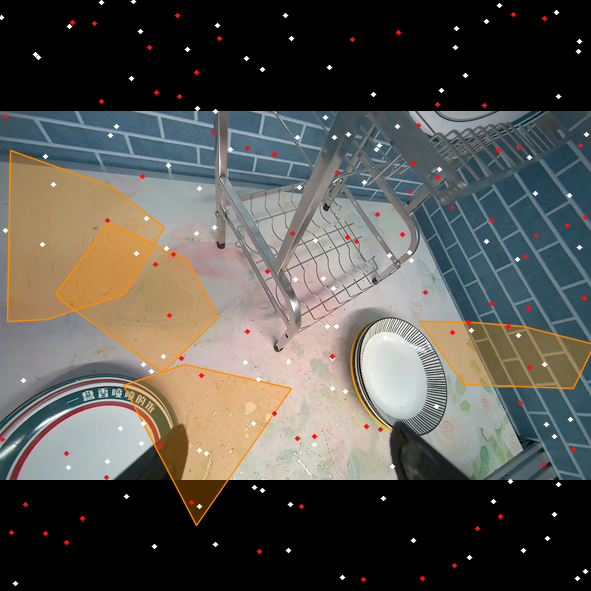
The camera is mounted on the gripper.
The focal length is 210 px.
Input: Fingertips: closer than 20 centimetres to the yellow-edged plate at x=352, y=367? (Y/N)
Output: N
